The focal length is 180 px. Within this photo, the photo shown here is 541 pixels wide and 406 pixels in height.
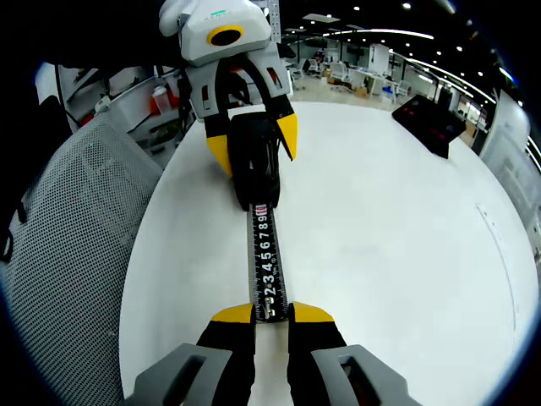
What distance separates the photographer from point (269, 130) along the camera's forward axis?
151 millimetres

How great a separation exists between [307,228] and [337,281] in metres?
0.059

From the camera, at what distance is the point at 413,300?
11.4cm

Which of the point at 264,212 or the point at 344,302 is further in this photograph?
the point at 264,212

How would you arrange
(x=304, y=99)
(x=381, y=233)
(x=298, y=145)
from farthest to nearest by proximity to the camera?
(x=304, y=99), (x=298, y=145), (x=381, y=233)

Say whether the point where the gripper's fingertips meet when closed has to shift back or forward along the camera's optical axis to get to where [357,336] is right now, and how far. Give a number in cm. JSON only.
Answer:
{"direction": "back", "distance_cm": 2.0}

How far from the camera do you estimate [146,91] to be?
0.743 metres

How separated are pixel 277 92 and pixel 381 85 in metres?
4.514

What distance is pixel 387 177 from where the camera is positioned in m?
0.220

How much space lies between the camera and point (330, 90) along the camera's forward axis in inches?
113.66

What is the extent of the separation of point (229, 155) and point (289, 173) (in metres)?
0.087

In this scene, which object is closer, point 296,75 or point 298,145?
point 298,145

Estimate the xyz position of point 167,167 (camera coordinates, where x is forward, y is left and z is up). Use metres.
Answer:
(0.261, 0.178, 0.082)

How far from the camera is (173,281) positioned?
0.140 m

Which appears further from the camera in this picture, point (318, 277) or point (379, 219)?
point (379, 219)

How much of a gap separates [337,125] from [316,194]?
226 millimetres

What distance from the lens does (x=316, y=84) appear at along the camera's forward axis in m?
3.236

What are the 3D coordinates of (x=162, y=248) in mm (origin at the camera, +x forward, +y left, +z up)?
(163, 117, -35)

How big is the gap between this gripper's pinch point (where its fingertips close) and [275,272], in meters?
0.019

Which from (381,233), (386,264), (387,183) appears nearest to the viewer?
(386,264)

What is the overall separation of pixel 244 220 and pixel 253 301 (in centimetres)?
8.3

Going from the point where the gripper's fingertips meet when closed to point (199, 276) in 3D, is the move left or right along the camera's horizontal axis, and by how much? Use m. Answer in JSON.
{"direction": "left", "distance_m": 0.069}

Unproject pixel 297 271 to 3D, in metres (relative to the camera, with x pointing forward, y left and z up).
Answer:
(0.145, -0.022, -0.047)

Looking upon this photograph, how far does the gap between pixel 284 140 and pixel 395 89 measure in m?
4.972

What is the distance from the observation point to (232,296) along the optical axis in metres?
0.133

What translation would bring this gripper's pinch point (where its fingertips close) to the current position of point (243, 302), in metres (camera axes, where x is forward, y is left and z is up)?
(0.004, 0.027, -0.008)

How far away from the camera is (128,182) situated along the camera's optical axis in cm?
20.3
